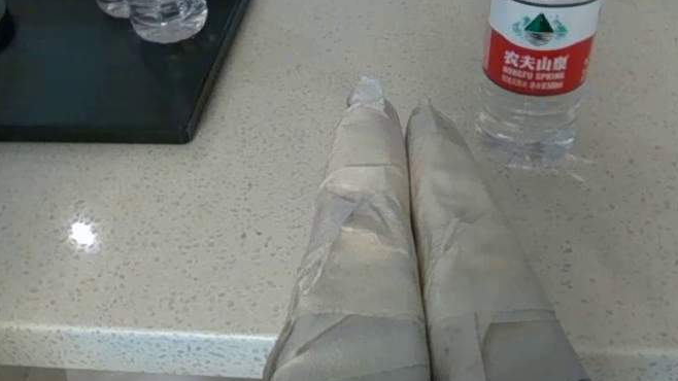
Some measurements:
From the viewpoint of this photo, the upright lone bottle @ (x=546, y=5) is 33.9 centimeters away.
The depth of the spot at (x=594, y=217) is 39.0 centimeters.
The depth of the spot at (x=640, y=206) is 39.5 centimeters.
Judging by eye, the spot at (x=154, y=205) is 41.4 centimeters from the camera.
